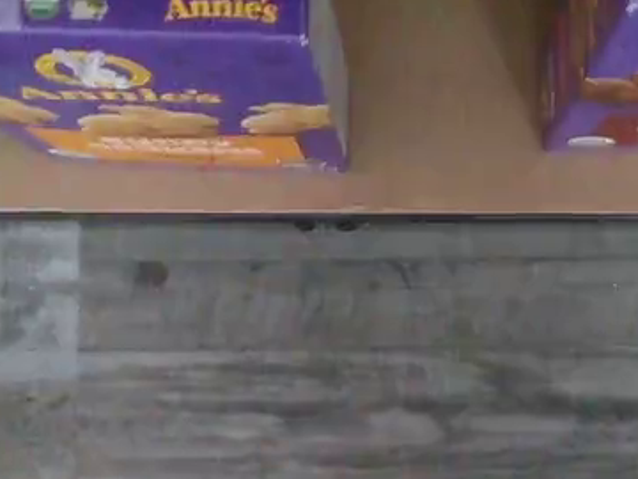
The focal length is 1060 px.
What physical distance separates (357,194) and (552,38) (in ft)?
0.377

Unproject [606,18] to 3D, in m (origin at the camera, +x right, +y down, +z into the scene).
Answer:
(0.089, -0.068, 0.331)

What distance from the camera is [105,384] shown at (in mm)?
574

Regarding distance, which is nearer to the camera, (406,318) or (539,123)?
(539,123)

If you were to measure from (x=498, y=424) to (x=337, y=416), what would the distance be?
3.37 inches

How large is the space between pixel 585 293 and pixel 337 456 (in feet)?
0.518

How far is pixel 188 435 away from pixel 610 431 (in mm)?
223

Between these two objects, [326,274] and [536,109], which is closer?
[536,109]

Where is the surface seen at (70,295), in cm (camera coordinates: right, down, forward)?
(-13.1, 3.0, 58.2)

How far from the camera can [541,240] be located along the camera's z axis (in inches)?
22.22

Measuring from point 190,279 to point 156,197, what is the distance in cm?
7.5

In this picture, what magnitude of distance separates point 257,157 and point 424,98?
91 mm

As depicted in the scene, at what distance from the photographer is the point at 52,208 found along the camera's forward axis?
0.520 m

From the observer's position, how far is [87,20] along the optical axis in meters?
0.314

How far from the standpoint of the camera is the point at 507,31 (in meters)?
0.509

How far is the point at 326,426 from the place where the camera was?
561mm

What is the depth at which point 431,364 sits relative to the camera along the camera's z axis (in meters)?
0.561

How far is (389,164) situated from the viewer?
50.6cm

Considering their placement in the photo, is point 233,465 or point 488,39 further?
point 233,465

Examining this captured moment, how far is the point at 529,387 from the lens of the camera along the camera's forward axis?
55.4cm

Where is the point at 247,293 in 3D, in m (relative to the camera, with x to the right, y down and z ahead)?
(-0.038, 0.029, 0.574)
